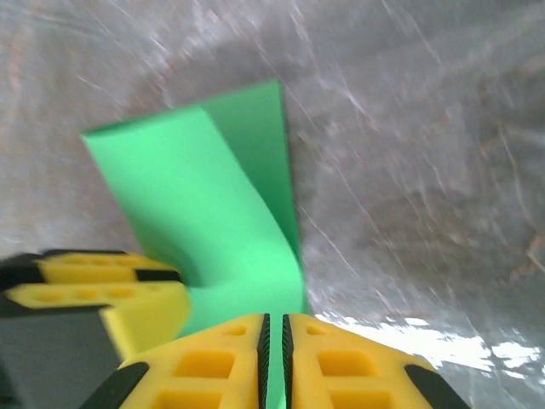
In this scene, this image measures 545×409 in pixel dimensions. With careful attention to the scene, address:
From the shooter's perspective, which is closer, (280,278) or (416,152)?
(416,152)

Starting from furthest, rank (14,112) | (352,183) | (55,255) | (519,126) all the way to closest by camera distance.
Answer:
(14,112), (55,255), (352,183), (519,126)

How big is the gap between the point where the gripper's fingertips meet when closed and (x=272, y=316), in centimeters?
4.5

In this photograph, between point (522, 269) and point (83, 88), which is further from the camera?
point (83, 88)

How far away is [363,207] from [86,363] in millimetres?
109

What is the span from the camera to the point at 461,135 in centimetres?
8.8

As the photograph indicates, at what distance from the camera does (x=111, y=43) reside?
16.1 cm

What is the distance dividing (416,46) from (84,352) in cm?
14.3

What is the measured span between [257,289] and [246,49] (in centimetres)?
9.3

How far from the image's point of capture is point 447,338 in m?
0.10

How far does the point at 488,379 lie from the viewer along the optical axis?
96 millimetres

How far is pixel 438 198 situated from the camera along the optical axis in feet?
0.31

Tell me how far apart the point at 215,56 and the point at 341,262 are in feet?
0.30

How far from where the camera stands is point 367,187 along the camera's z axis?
0.344 ft

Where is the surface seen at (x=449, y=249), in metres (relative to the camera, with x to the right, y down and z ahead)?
(0.050, 0.014, 0.095)

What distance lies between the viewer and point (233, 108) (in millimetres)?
126

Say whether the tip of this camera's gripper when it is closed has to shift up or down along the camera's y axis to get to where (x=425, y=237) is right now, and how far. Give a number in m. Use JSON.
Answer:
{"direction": "up", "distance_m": 0.025}

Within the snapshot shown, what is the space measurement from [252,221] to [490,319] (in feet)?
0.28

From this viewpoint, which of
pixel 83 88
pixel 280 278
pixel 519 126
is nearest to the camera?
pixel 519 126

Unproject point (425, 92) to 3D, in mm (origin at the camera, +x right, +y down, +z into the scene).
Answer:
(41, -30, 90)

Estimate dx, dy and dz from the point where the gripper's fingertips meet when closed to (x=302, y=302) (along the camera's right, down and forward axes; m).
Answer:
(0.010, 0.004, 0.035)

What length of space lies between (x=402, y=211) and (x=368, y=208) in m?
0.01

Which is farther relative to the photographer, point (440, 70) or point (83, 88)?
point (83, 88)

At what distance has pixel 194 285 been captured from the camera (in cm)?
16.2

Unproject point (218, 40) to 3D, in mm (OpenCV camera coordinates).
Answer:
(-22, -61, 126)

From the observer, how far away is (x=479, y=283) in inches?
3.64

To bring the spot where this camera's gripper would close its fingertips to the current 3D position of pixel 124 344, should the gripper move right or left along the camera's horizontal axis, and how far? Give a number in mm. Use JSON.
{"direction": "left", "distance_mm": 54}
